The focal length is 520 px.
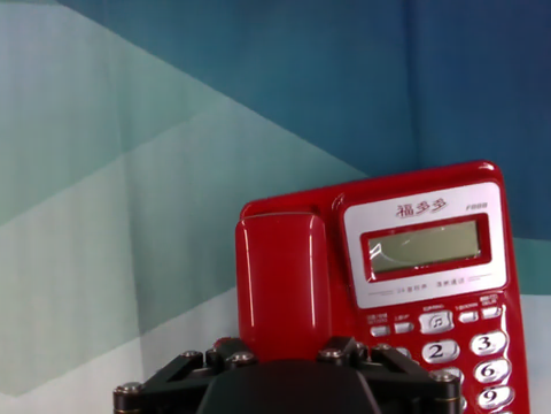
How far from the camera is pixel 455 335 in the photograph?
323 millimetres

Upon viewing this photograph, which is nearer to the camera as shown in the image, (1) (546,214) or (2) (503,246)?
(2) (503,246)

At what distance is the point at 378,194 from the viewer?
1.016 feet

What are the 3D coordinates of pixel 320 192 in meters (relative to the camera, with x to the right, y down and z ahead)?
(0.028, -0.009, 0.324)

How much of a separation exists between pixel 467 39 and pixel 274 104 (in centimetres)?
14.6

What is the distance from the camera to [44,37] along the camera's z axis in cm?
38.7

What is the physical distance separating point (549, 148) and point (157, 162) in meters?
0.282

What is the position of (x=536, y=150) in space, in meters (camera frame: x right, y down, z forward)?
(0.187, -0.041, 0.368)

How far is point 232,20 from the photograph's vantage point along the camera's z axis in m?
0.380

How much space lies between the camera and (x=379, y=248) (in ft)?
1.030

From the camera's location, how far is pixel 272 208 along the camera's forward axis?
32.9 cm

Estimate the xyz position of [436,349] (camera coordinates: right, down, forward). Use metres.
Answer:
(0.102, 0.090, 0.325)

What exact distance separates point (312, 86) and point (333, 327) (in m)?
0.171

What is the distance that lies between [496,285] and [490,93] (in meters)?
0.141

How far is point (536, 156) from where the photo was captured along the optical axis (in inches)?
14.49

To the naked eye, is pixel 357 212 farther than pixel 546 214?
No

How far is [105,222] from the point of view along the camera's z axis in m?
0.383

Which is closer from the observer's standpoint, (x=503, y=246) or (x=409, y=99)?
(x=503, y=246)

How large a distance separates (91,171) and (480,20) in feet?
0.990

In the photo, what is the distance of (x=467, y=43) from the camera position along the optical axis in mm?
371

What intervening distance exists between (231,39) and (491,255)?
0.764 ft
